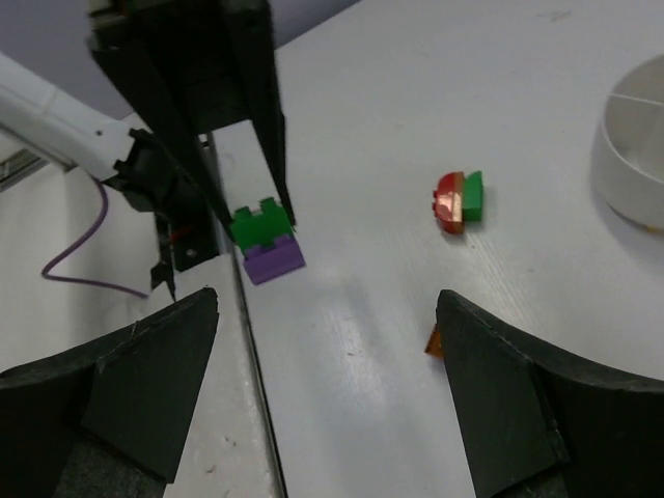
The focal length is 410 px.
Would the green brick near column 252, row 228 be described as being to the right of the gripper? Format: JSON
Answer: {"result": false}
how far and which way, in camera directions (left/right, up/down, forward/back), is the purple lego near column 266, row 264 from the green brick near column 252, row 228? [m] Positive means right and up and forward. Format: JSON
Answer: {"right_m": 0.009, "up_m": -0.019, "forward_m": -0.010}
